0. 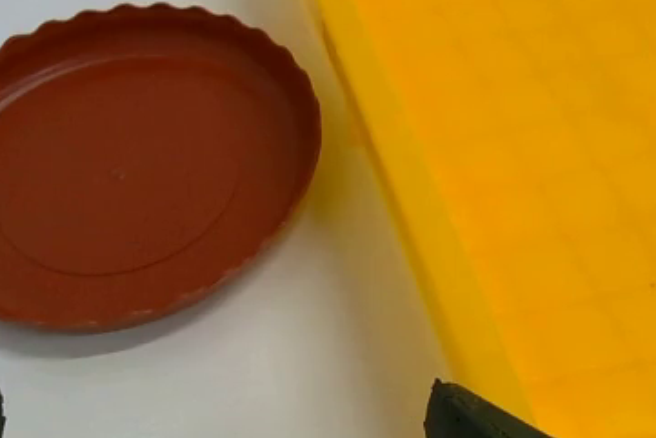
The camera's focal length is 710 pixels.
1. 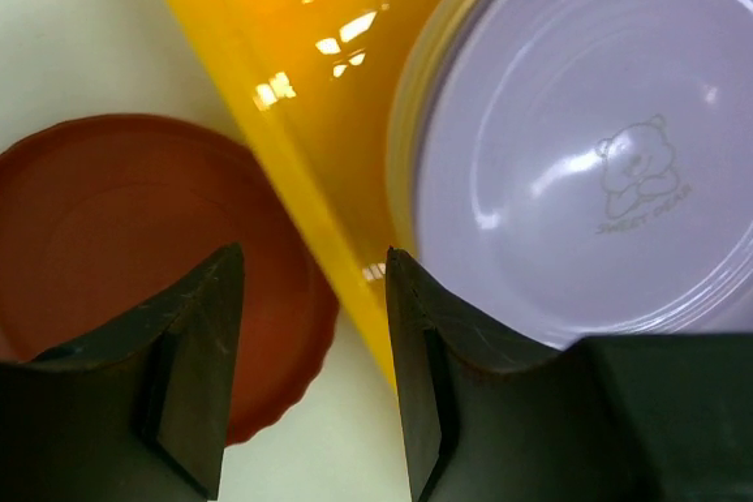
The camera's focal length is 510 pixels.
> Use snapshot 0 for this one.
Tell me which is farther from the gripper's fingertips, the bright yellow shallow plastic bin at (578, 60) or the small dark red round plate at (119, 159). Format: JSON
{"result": "bright yellow shallow plastic bin"}
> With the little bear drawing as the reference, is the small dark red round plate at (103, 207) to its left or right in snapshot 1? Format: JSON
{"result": "left"}
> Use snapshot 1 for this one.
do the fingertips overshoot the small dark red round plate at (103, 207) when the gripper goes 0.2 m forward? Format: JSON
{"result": true}
